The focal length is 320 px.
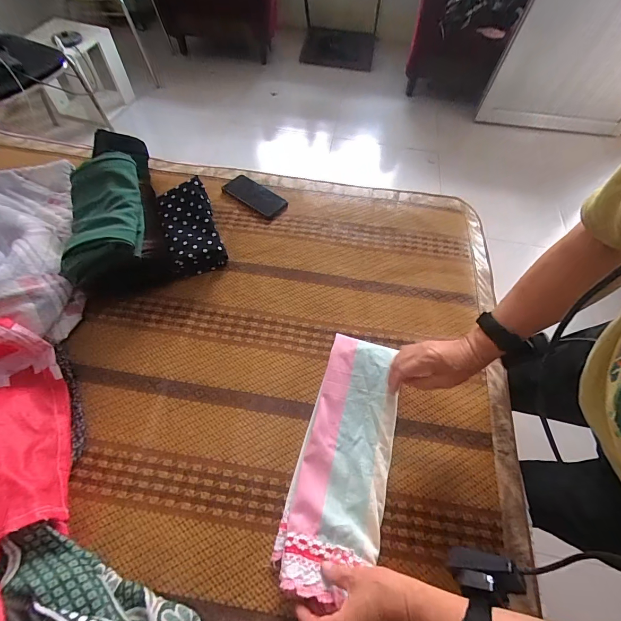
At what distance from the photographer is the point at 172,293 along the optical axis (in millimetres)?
666

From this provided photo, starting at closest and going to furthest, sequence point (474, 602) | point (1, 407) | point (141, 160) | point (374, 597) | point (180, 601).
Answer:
point (474, 602)
point (374, 597)
point (180, 601)
point (1, 407)
point (141, 160)

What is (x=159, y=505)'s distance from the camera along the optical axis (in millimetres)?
479

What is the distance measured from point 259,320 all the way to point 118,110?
212.5 cm

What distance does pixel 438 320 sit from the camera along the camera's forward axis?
651 mm

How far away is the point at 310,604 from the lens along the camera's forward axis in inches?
15.67

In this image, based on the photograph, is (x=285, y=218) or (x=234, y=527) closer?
(x=234, y=527)

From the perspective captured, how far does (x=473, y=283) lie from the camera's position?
0.711 metres

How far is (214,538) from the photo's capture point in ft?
1.510

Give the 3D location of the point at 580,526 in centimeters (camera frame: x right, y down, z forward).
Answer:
(36.8, 29.5, 43.5)

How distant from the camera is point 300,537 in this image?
0.437 meters

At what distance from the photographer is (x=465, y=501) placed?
1.613ft

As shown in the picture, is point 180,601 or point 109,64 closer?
point 180,601

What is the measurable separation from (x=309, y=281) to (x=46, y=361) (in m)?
0.505

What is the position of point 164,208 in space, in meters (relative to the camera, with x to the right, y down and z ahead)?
(-0.320, -0.225, 0.702)

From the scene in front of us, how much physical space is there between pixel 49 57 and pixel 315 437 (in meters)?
1.846

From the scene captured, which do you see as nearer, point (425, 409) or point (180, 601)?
point (180, 601)

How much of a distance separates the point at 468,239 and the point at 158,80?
219.7cm

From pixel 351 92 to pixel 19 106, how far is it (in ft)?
6.773

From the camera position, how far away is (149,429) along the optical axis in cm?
53.2

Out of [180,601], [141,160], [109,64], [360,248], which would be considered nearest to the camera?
[180,601]

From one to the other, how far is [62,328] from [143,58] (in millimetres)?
1949

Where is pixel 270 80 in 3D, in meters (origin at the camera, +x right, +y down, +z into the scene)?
(-0.273, -1.590, 2.204)
